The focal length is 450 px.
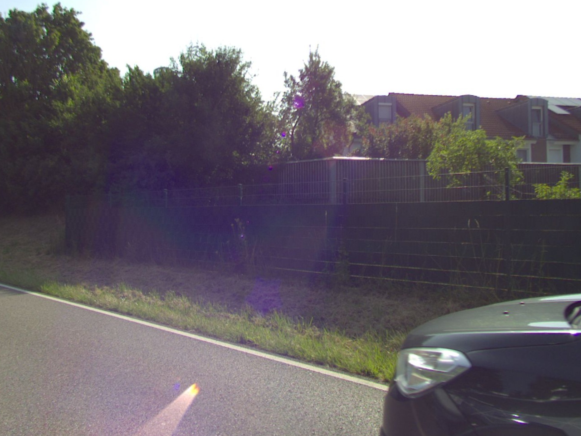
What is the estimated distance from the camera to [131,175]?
54.7 ft

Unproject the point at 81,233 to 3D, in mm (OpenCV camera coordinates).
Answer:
(-6275, 460, 13112)

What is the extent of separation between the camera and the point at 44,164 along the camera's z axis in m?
18.8

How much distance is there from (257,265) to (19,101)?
83.5 ft

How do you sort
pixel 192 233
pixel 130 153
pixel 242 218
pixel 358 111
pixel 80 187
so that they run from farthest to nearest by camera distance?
pixel 358 111, pixel 80 187, pixel 130 153, pixel 192 233, pixel 242 218

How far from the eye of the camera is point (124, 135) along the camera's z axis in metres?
18.9

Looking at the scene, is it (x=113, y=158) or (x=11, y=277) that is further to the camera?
(x=113, y=158)

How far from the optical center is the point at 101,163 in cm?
1838

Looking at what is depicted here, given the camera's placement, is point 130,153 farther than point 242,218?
Yes

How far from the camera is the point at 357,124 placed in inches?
877

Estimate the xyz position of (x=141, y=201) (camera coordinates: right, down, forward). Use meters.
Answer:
(-5.98, -0.62, 17.67)

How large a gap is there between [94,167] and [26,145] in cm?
609

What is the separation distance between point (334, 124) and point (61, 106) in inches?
501

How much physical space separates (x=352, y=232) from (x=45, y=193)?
16698 millimetres

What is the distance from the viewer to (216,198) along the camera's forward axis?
1819 centimetres

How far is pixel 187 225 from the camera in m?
10.4

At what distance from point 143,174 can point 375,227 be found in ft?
36.7

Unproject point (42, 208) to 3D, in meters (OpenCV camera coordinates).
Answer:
(-11.74, -0.44, 20.53)

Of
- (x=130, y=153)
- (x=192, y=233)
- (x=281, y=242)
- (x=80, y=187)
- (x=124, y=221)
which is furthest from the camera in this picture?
(x=80, y=187)

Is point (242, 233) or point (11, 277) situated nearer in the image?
point (242, 233)

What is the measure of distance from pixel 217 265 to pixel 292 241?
6.49 ft

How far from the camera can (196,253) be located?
10125 millimetres

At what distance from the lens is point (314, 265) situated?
836cm
